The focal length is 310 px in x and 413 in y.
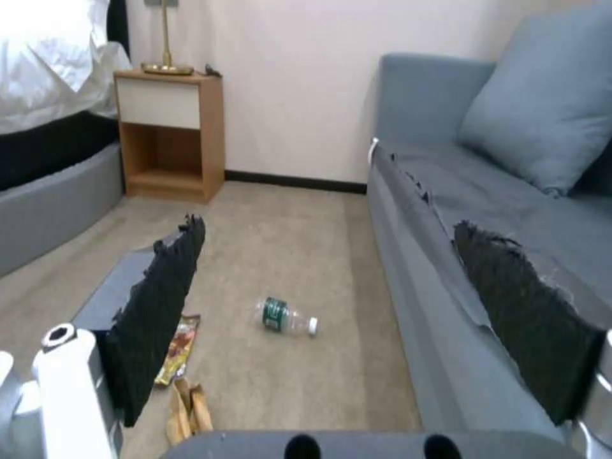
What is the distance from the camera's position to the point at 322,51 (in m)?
1.58

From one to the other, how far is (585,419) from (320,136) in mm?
1677

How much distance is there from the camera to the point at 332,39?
1568 mm

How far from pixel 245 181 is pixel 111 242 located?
773mm

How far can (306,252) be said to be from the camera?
1.22 meters

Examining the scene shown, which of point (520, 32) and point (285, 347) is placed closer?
point (285, 347)

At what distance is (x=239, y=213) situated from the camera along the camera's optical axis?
4.731 ft

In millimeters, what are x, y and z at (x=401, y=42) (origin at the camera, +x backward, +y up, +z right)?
(-1546, 711, 478)

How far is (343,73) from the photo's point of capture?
160.4cm

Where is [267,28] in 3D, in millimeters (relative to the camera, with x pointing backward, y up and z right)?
(-1576, 778, -202)

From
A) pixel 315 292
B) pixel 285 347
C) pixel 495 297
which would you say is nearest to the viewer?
pixel 495 297

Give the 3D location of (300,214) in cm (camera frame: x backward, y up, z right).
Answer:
(-148.1, 5.7, -3.0)

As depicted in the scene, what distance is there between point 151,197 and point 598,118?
1.69 m

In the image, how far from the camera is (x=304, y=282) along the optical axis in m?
1.05

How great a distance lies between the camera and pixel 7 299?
2.813 feet

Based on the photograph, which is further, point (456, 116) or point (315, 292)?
point (456, 116)

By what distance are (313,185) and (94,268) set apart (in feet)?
3.60

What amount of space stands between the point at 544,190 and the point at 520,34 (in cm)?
63.2

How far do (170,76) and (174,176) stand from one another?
0.37m

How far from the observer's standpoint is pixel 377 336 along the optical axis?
87.5 cm

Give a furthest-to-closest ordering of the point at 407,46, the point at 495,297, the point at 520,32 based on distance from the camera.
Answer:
the point at 407,46 → the point at 520,32 → the point at 495,297

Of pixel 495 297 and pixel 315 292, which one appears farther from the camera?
pixel 315 292

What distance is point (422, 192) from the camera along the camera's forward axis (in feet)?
2.63
